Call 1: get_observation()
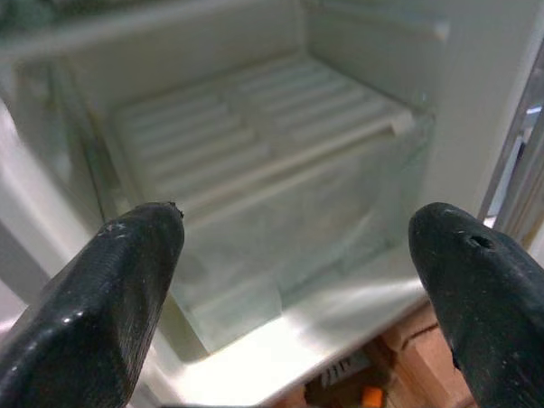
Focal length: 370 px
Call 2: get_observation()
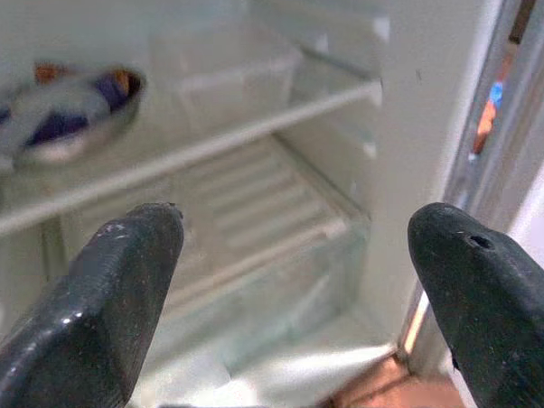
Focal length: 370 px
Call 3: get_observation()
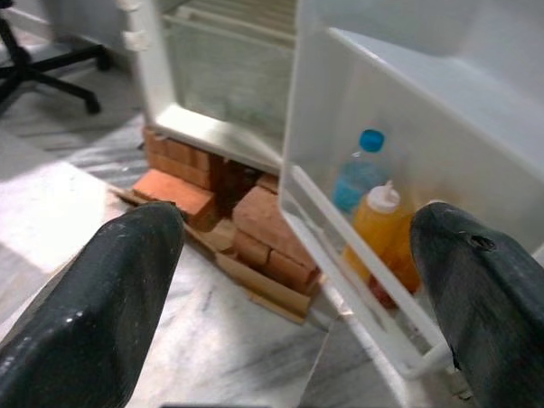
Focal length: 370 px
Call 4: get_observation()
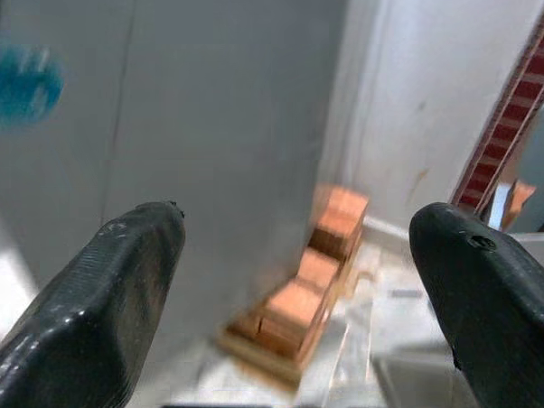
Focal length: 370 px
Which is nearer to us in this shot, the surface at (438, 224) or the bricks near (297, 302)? The surface at (438, 224) sits closer.
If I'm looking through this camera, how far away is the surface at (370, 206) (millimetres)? It's roughly 1174 mm from the lens.
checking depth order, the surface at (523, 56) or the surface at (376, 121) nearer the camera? The closer one is the surface at (523, 56).
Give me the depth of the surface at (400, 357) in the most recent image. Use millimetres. Approximately 930 mm.
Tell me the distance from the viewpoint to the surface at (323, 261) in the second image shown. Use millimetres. Roughly 479 mm from the viewpoint.
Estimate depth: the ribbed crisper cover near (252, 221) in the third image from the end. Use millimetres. 475 mm or so.
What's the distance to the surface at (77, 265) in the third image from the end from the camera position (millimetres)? Close to 65 mm.
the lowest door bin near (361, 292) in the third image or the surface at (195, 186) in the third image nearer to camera It's the lowest door bin near (361, 292) in the third image.
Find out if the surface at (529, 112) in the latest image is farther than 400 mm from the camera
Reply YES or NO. YES
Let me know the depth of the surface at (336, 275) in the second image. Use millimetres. Depth: 526 mm.
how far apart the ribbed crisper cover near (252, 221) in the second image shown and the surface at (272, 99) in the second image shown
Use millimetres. Around 197 mm, point to point.
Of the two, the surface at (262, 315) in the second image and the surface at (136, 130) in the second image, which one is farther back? It would be the surface at (262, 315) in the second image.
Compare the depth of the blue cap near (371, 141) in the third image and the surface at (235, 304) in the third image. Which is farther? The farther one is the surface at (235, 304) in the third image.
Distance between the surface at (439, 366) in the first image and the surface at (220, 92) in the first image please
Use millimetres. Around 455 mm, point to point.
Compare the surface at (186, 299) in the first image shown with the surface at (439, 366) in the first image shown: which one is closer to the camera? The closer one is the surface at (186, 299) in the first image shown.
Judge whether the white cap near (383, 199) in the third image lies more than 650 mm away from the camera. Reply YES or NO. NO
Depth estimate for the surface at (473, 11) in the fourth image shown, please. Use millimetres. Depth: 804 mm.
